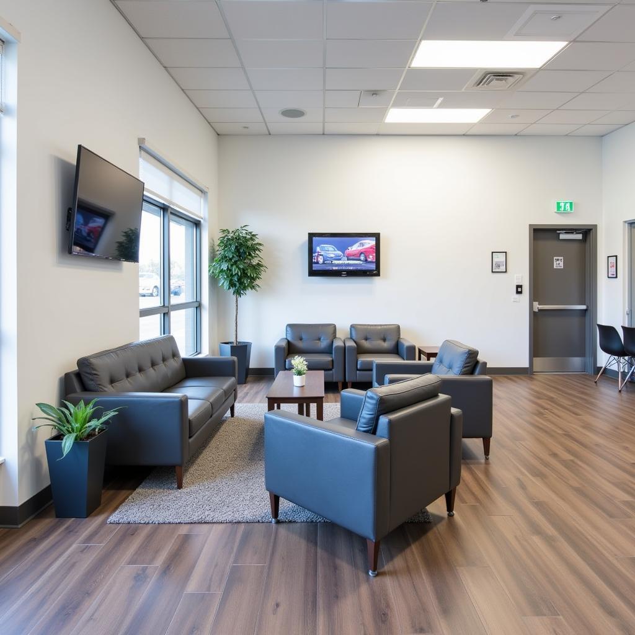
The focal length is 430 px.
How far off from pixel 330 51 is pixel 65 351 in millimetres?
3336

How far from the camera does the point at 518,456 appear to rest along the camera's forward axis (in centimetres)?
335

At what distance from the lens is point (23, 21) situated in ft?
7.60

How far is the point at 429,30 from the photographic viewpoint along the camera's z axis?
359cm

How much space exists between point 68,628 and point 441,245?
5.85 m

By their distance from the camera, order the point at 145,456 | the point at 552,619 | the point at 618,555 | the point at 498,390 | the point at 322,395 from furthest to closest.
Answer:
1. the point at 498,390
2. the point at 322,395
3. the point at 145,456
4. the point at 618,555
5. the point at 552,619

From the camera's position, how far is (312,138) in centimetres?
624

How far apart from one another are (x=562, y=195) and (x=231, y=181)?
189 inches

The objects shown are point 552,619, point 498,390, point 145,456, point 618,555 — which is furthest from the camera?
point 498,390

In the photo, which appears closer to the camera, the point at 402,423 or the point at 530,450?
the point at 402,423

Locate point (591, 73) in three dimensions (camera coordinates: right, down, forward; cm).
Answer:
(274, -244, 434)

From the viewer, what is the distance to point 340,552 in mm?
2107

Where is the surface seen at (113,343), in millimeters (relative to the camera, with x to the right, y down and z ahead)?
(-1574, 198, 3342)

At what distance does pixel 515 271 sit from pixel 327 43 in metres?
4.17

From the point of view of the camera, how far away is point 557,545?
218 centimetres

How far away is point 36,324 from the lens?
8.04 ft

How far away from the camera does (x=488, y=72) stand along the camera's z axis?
4.28 meters

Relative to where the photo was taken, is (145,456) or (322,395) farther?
(322,395)

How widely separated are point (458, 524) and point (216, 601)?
4.37ft

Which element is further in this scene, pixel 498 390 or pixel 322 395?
pixel 498 390

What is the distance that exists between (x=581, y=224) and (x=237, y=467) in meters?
5.98

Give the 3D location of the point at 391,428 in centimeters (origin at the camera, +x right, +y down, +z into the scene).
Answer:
(33, 50, 195)

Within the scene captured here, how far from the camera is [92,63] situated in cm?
298
